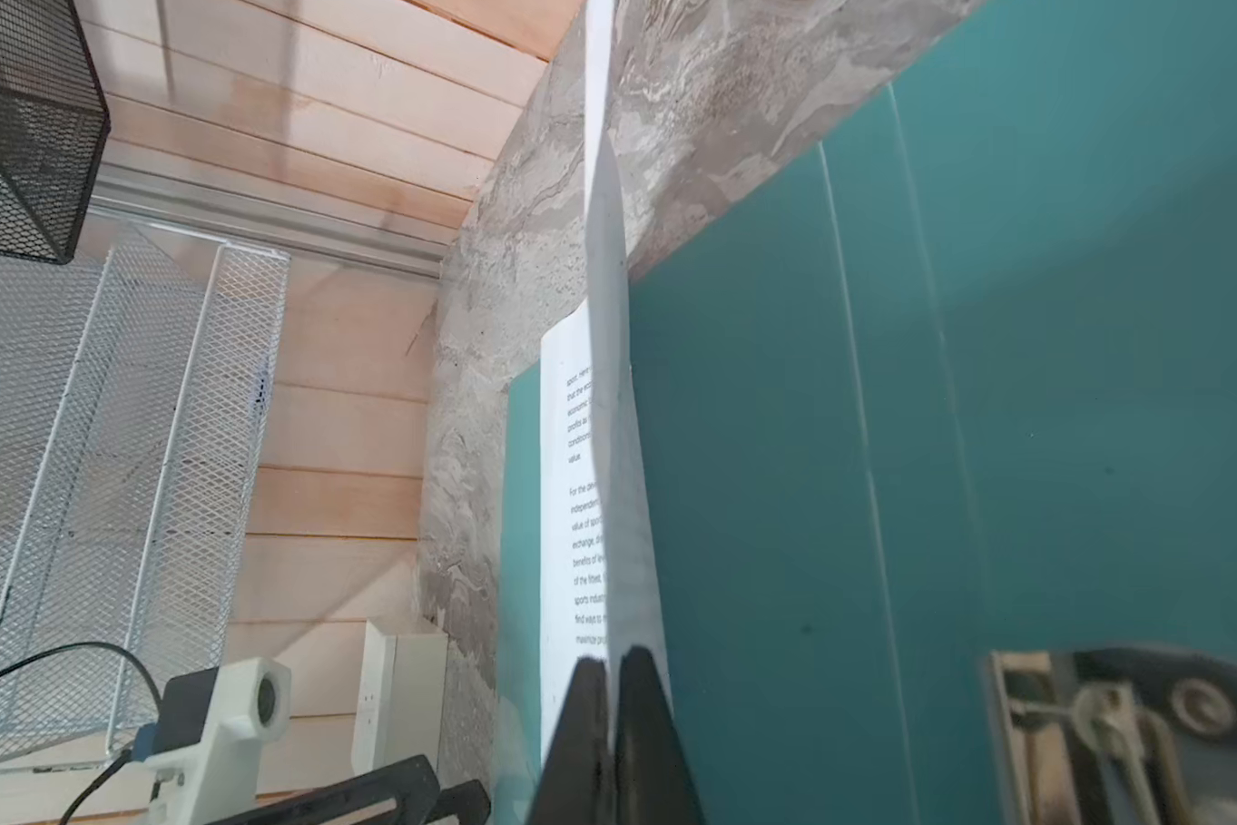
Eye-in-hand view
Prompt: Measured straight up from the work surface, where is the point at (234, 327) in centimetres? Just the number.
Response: 15.8

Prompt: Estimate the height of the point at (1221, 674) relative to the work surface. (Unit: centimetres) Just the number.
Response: 0.0

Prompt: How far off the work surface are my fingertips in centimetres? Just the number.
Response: 6.0

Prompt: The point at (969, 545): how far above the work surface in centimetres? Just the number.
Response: 0.0

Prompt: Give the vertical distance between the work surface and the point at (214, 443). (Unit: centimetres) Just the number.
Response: 15.7

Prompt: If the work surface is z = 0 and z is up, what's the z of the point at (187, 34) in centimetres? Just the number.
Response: 21.3

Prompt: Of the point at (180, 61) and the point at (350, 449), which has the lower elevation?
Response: point at (350, 449)

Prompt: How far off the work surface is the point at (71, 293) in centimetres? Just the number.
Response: 28.9

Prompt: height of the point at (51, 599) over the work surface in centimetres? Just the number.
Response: 24.6

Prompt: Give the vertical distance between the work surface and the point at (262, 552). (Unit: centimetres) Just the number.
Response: 11.5

